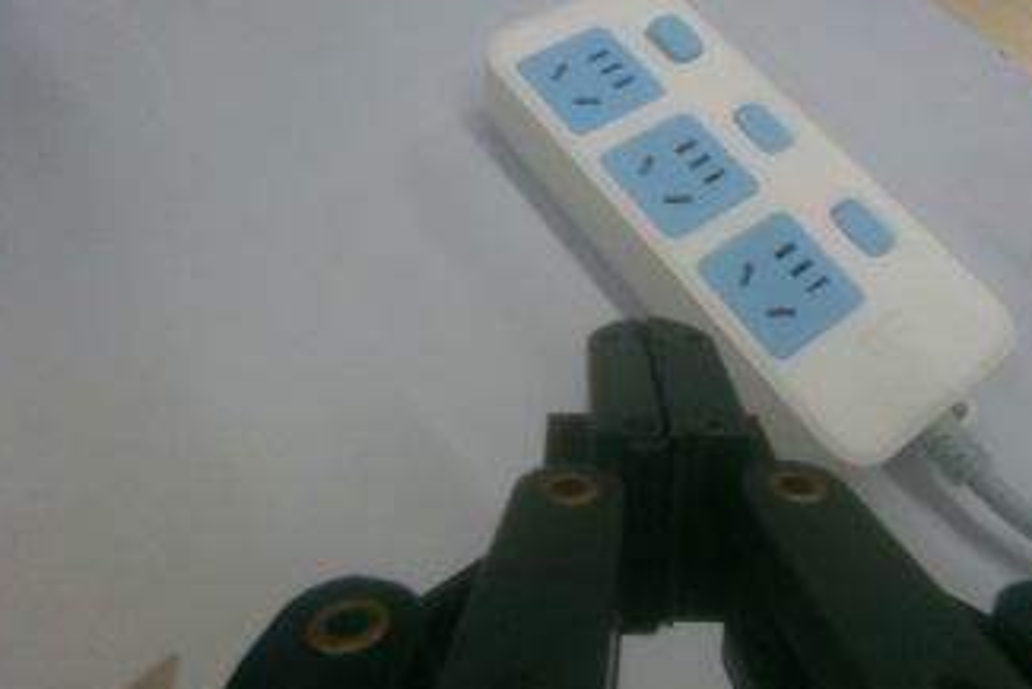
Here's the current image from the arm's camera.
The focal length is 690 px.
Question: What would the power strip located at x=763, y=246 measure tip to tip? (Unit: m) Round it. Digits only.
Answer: 0.16

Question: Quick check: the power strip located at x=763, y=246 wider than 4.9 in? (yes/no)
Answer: No.

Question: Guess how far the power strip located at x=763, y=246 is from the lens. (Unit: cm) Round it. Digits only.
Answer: 19

